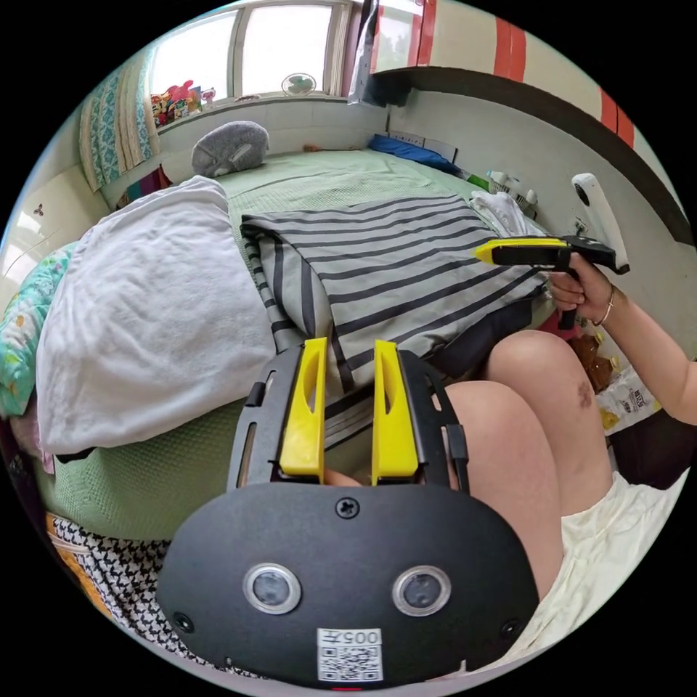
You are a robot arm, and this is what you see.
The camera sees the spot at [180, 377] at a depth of 13 centimetres.
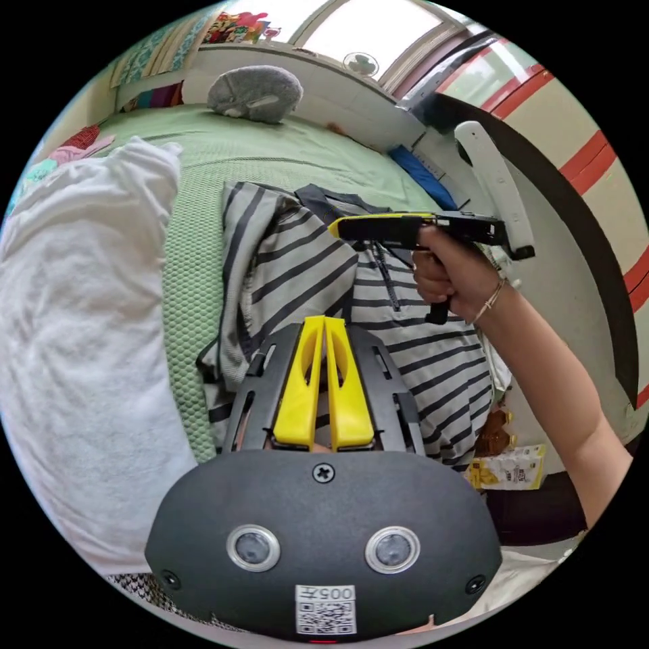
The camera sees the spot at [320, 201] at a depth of 27 centimetres.
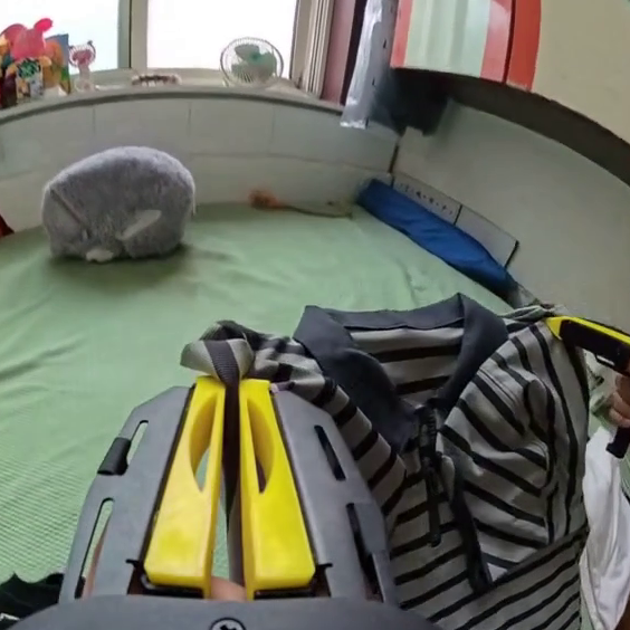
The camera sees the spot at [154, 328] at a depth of 51 centimetres.
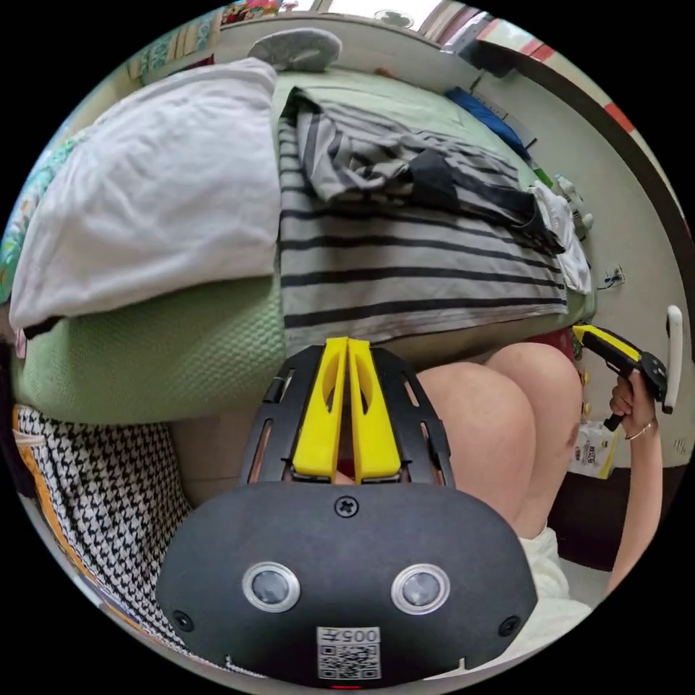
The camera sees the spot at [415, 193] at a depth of 18 centimetres.
